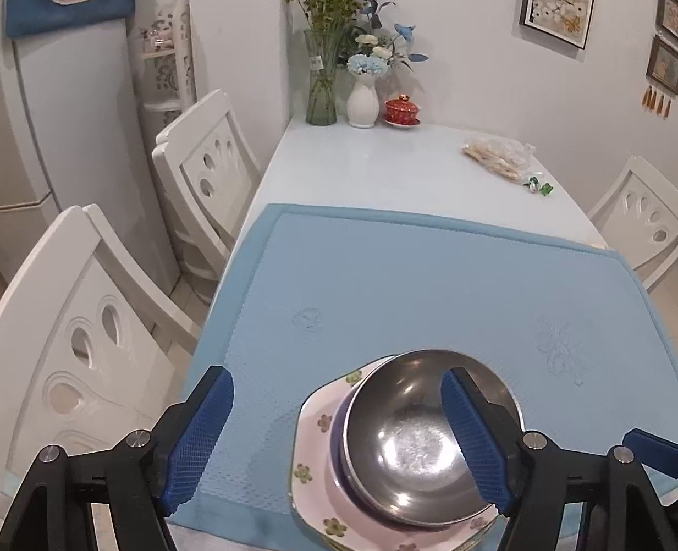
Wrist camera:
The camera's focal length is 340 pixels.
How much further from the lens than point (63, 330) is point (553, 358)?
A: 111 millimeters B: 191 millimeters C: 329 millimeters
A
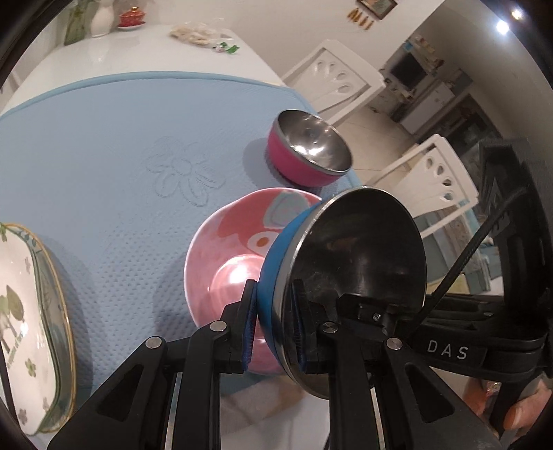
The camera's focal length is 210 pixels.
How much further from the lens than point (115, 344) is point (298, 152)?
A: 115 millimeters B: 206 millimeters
A
